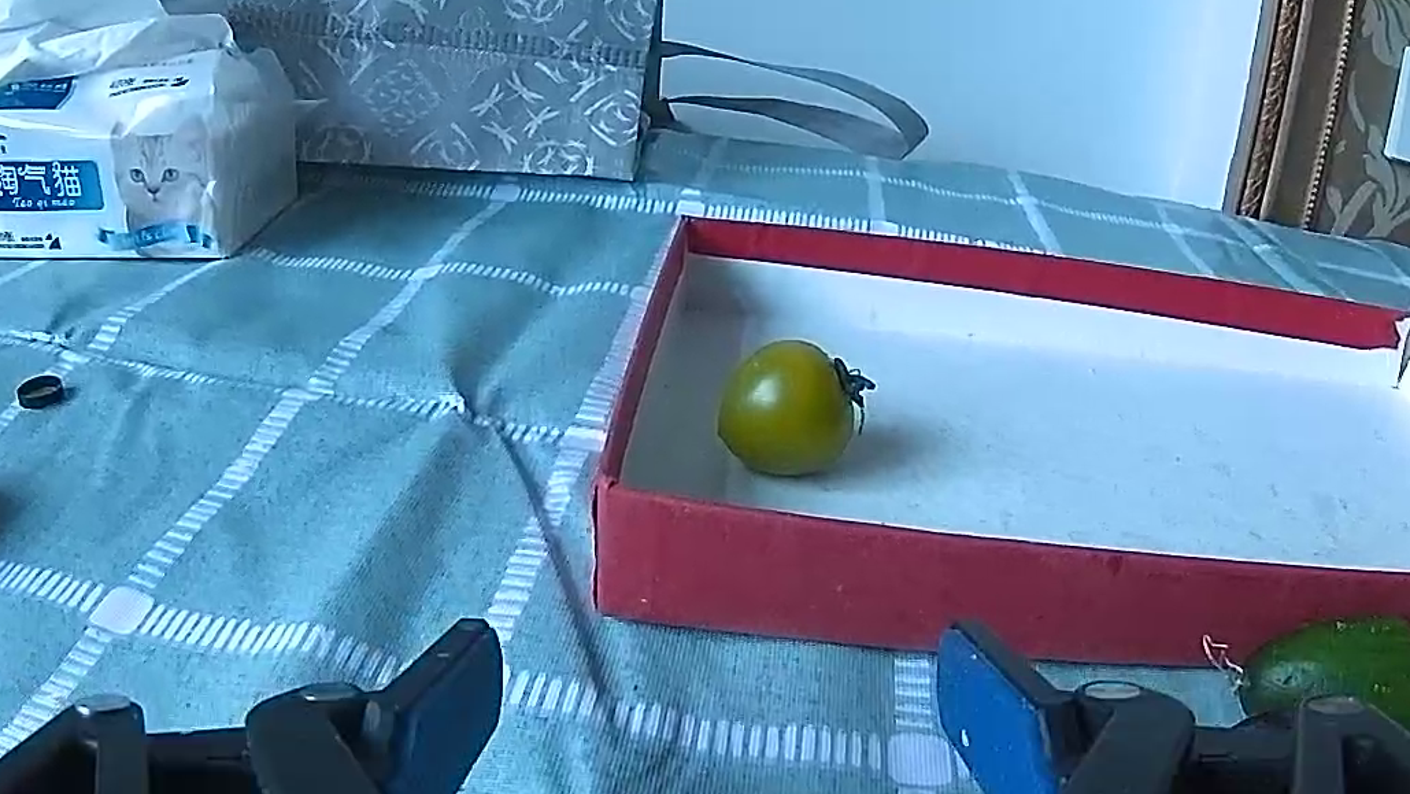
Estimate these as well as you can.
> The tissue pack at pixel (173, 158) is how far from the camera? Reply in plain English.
The camera is 35.6 cm from the tissue pack at pixel (173, 158).
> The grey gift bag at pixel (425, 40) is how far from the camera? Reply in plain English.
The camera is 47.6 cm from the grey gift bag at pixel (425, 40).
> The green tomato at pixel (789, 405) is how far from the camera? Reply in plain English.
The camera is 27.1 cm from the green tomato at pixel (789, 405).
